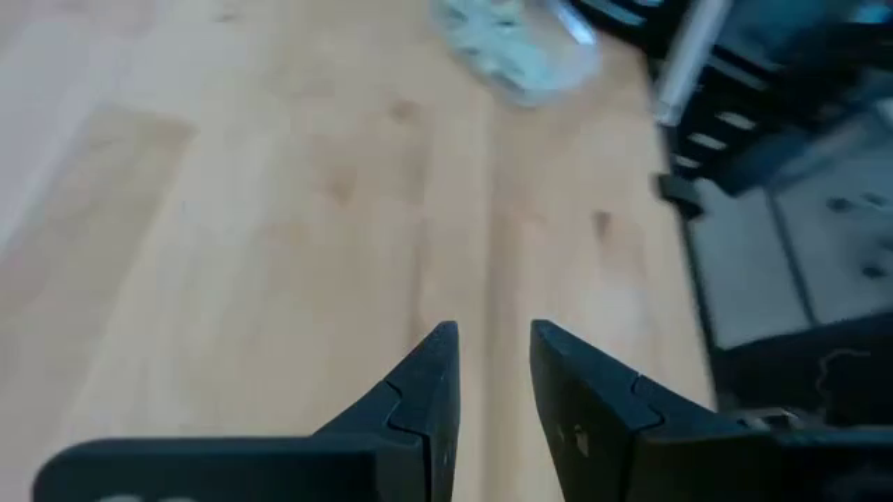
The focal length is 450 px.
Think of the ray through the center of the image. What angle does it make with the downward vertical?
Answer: 35°
